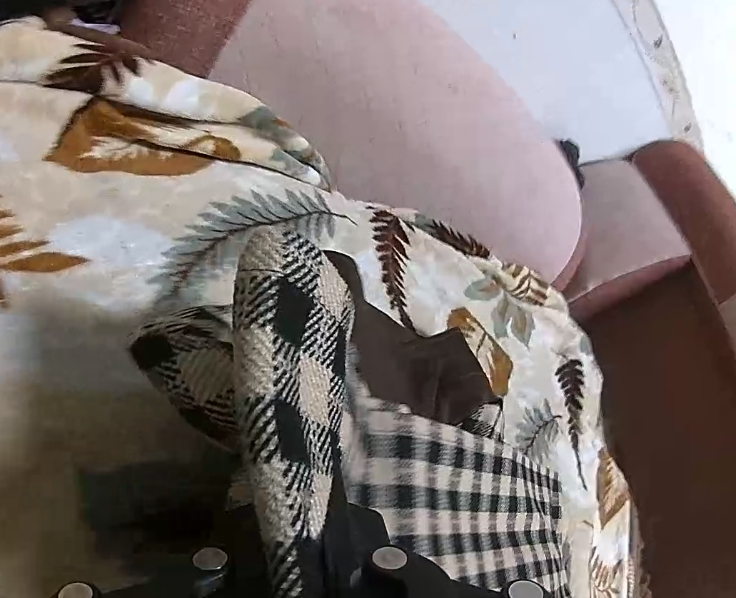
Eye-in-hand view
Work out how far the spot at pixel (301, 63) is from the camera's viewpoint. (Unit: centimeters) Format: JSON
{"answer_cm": 35.8}
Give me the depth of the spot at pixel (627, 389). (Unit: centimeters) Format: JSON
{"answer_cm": 80.2}
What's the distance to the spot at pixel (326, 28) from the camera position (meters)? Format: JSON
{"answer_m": 0.352}
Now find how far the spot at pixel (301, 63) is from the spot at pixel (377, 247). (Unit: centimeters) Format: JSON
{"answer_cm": 19.6}
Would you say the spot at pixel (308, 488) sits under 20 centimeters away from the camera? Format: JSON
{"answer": true}
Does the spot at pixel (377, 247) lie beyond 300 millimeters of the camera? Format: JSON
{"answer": true}
